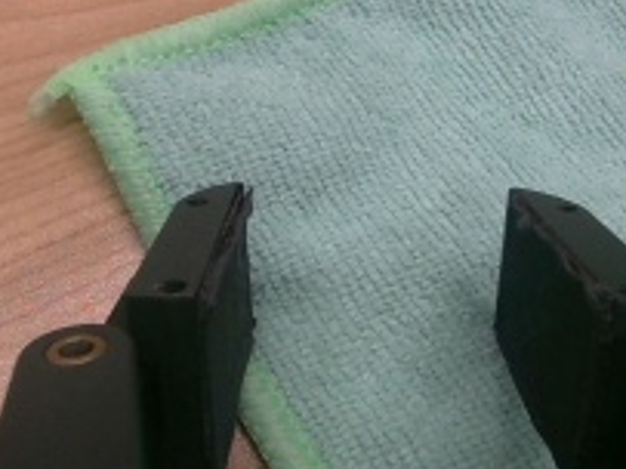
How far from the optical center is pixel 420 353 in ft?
0.326

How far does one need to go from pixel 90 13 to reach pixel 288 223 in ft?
0.200

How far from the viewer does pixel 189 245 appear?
0.083 metres

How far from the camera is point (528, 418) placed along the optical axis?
0.320ft

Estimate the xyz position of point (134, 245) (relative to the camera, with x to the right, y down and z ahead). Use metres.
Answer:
(-0.029, 0.002, 0.111)

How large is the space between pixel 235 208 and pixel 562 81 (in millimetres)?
80

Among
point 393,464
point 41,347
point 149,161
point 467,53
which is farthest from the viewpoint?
point 467,53

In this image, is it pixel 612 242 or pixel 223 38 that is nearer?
pixel 612 242

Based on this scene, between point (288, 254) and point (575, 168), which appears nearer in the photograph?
point (288, 254)

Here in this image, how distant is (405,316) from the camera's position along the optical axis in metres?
0.102

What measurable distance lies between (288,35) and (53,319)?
0.216 ft

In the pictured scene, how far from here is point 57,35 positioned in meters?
0.127

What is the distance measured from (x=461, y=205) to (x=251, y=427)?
0.166 ft

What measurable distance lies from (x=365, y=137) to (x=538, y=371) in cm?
5.1

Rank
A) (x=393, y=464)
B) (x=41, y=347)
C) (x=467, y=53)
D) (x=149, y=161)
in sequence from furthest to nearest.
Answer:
(x=467, y=53), (x=149, y=161), (x=393, y=464), (x=41, y=347)

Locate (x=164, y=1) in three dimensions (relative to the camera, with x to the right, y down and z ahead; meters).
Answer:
(-0.029, -0.046, 0.134)

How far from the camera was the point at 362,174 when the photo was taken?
0.113 meters

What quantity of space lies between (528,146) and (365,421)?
0.062 m

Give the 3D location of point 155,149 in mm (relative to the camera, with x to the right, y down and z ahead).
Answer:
(-26, -14, 111)

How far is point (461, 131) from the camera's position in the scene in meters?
0.123

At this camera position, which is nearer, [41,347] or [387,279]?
[41,347]

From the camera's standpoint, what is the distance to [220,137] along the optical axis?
0.360ft

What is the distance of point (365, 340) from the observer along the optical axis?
0.326 ft
